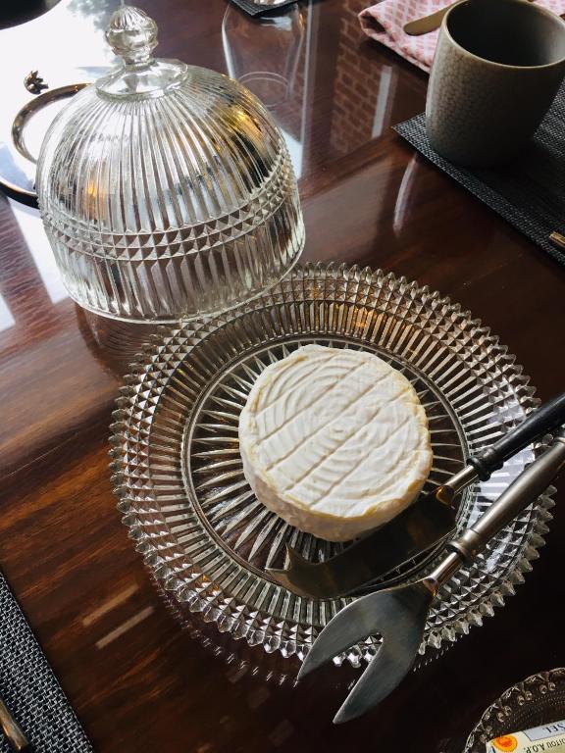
Prompt: Along the viewing direction, how far away is the cut glass serving plate? Report lengths in centimeters. Use a full sentence.
Response: From the lens, the cut glass serving plate is about 58.4cm away.

Prompt: Report the depth value at the cloche finial knob. Report lengths in centimeters. Use a full sentence.
Response: In this image, the depth of the cloche finial knob is roughly 61.1cm.

Prompt: depth from camera for the glass cloche
Report lengths in centimeters. Use a full sentence.
Response: The estimated depth of the glass cloche from the camera is 61.4cm.

Prompt: What's the depth of the round camembert cheese in this frame? Report lengths in centimeters. Use a full sentence.
Response: From the lens, the round camembert cheese is about 57.6cm away.

Prompt: I want to know how far the spot at pixel (294,414) is from the camera. Report lengths in centimeters. Use a full sentence.
Response: Looking through the camera, the spot at pixel (294,414) is about 58.9cm away.

Prompt: Guess how far the spot at pixel (36,537) is from the lens. Report lengths in centimeters. Use a full sentence.
Response: Along the camera's viewing axis, the spot at pixel (36,537) is 57.0cm out.

Prompt: For this image, determine the depth of the spot at pixel (227,100). Report lengths in centimeters. Use a full sentence.
Response: The estimated depth of the spot at pixel (227,100) from the camera is 64.1cm.

